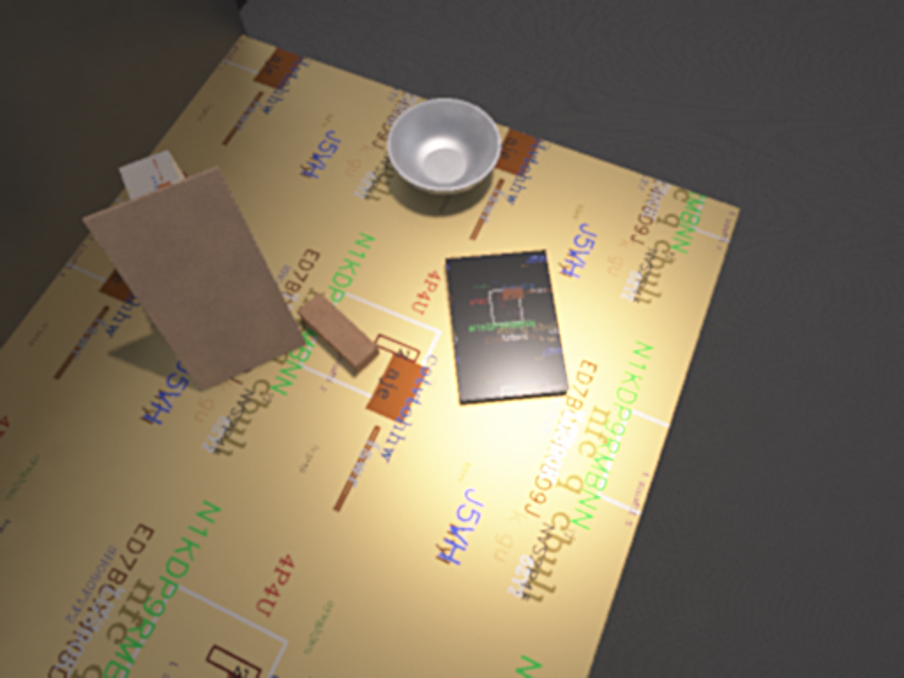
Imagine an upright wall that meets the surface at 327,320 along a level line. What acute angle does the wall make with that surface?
89°
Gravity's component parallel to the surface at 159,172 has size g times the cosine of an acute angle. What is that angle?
90°
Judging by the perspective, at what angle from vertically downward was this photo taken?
23°
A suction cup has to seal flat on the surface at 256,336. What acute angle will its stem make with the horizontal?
28°
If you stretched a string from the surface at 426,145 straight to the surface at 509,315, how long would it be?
0.292 m
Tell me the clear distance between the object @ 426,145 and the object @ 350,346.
0.187 m
